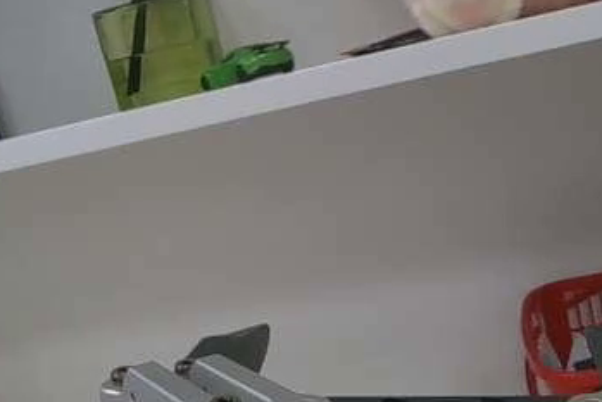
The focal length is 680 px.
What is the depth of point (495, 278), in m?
0.607
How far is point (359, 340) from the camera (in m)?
0.635
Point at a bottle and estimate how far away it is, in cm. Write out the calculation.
Pixel: (159, 42)
Endpoints: (100, 46), (212, 18)
Span in pixels = √((212 − 100)² + (46 − 18)²) = 115 px
Physical span ≈ 9.5 cm
Depth = focal length × physical span ÷ span in pixels = 680 × 9.5 ÷ 115 = 56.2 cm
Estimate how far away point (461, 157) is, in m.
0.588
